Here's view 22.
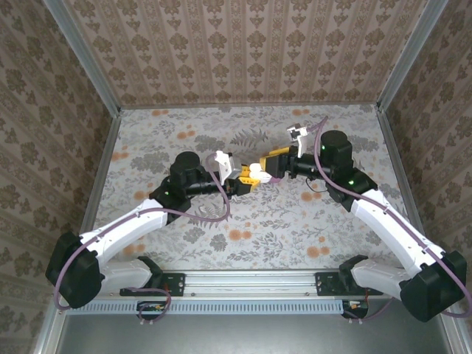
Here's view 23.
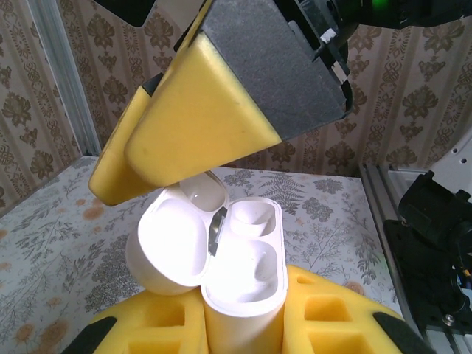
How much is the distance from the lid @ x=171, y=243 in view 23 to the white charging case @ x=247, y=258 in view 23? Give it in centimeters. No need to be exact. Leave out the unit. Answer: 2
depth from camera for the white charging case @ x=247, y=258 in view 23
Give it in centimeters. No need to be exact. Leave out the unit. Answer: 8
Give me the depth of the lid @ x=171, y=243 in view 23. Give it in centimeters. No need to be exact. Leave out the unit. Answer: 7
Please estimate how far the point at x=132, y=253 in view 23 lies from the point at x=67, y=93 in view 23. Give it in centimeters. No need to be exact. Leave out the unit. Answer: 81
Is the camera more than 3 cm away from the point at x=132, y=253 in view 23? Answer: Yes
